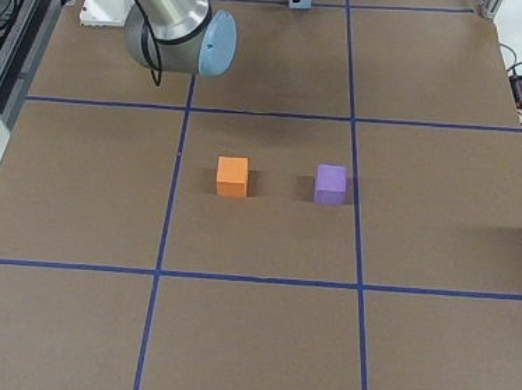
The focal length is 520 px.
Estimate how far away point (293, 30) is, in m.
1.40
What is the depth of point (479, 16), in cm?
141.8
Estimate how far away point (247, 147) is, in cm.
118.3
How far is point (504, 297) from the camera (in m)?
0.99
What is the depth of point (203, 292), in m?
1.00
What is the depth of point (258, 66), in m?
1.33
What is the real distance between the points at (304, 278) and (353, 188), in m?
0.23
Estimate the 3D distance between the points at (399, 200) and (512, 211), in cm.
23.5
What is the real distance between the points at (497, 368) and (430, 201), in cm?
33.4
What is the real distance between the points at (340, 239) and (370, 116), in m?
0.33
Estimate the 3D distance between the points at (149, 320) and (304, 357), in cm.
29.4
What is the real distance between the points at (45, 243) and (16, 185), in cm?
16.3
